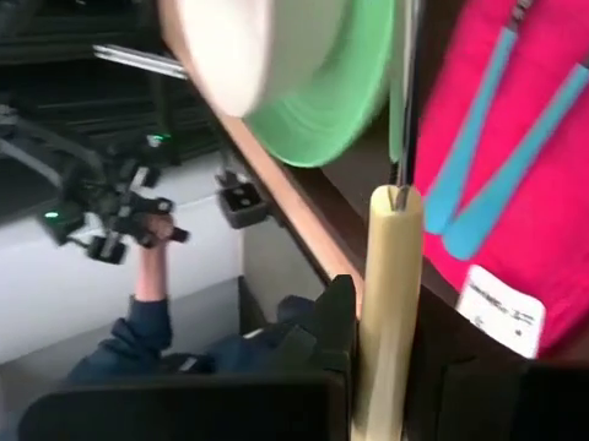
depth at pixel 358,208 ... 30.0 centimetres
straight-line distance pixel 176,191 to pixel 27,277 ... 116.5 centimetres
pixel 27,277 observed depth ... 293.5 centimetres
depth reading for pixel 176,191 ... 328.6 centimetres
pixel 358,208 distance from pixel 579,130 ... 17.3 centimetres
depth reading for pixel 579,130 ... 13.9 centimetres
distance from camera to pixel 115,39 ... 68.7 centimetres
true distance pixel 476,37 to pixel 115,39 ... 67.6 centimetres
